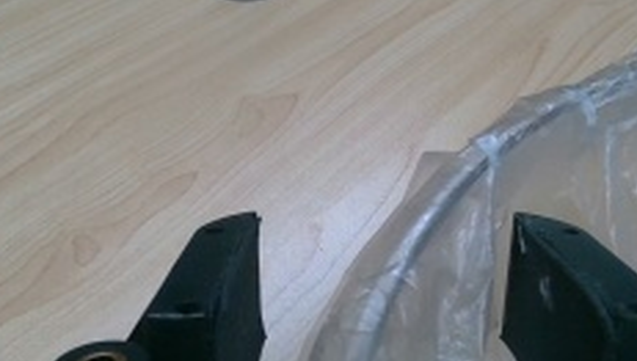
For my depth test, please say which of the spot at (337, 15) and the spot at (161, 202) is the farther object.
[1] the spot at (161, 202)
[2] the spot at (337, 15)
2
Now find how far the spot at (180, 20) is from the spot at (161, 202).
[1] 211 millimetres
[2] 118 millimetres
2
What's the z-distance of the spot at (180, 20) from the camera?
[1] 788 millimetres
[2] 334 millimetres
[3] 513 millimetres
2
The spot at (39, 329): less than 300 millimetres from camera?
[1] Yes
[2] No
1
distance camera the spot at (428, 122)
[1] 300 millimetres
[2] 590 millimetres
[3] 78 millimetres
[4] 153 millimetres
1
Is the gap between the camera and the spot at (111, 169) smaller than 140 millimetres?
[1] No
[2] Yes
1
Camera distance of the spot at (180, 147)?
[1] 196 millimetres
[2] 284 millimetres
2
